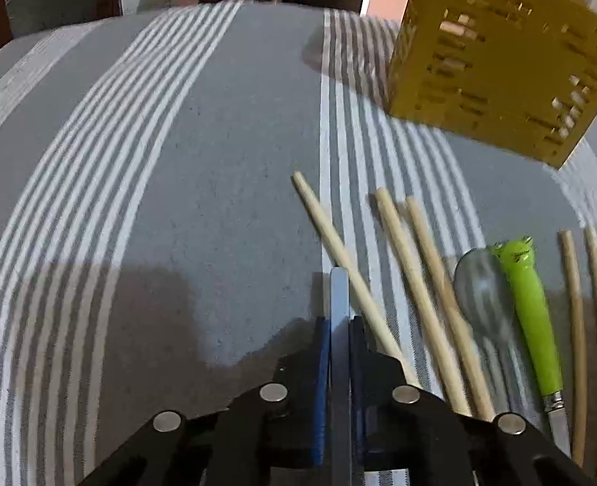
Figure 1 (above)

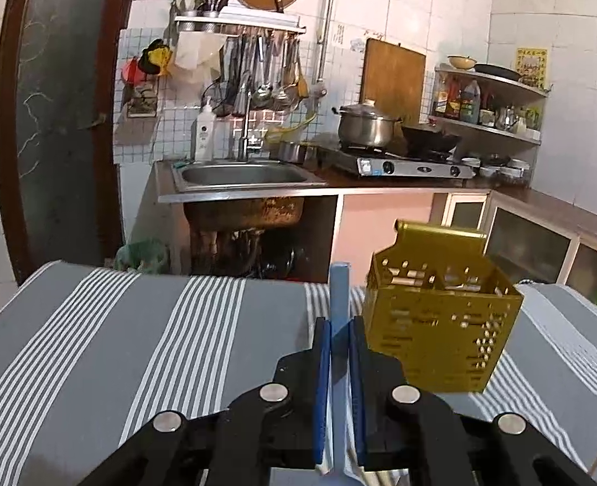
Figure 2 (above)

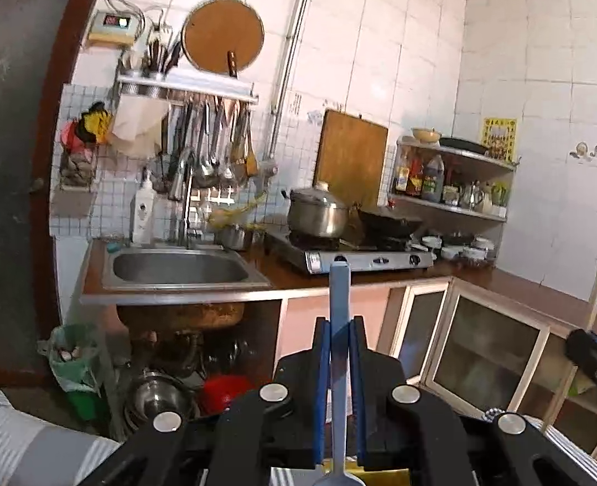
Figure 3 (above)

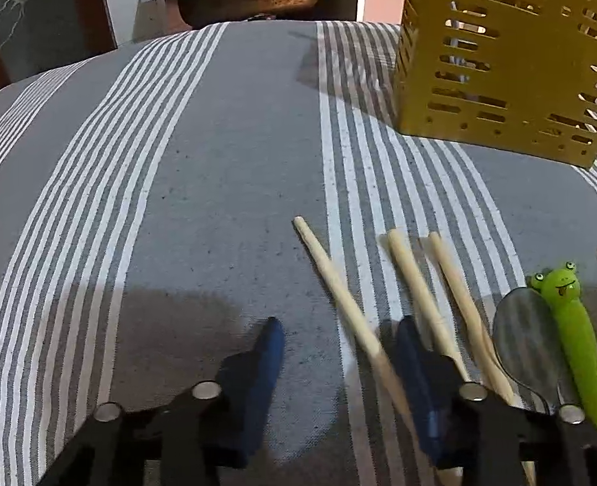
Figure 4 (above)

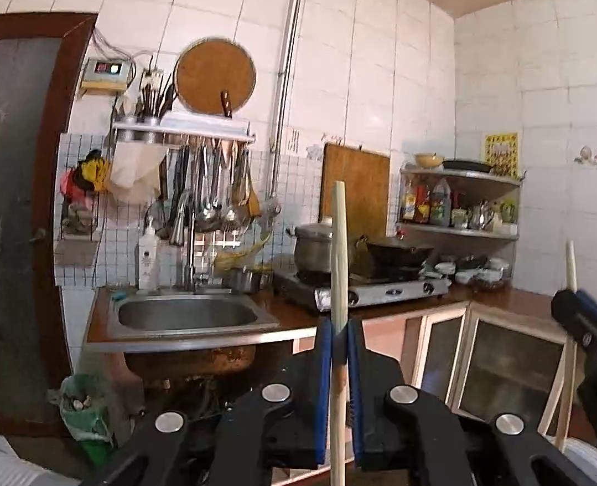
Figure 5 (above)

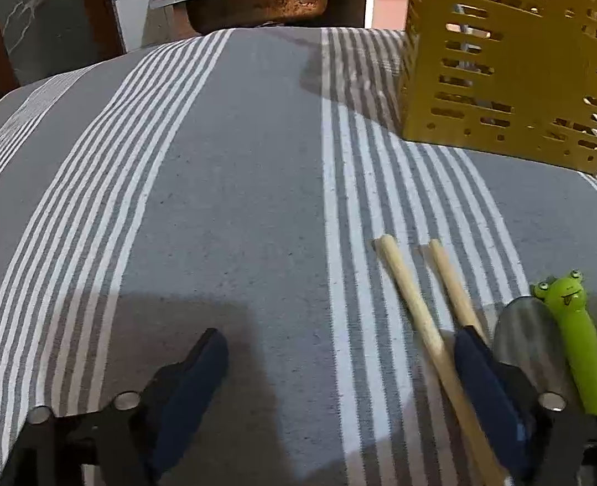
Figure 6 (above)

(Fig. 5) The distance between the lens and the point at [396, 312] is 48.2 inches.
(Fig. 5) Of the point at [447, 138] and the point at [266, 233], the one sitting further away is the point at [447, 138].
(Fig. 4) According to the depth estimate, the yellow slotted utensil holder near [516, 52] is 5.3 inches from the camera.
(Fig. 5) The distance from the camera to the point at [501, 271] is 65.3 inches.
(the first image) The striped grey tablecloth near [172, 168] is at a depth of 6.8 inches.
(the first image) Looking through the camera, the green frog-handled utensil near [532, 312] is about 5.0 inches away.
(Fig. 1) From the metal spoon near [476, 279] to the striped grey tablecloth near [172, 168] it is 6.3 inches.
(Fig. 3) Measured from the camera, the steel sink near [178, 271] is 42.9 inches away.
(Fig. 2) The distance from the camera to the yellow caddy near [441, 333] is 11.8 inches.
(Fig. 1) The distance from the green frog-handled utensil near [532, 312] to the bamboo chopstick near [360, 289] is 3.2 inches.
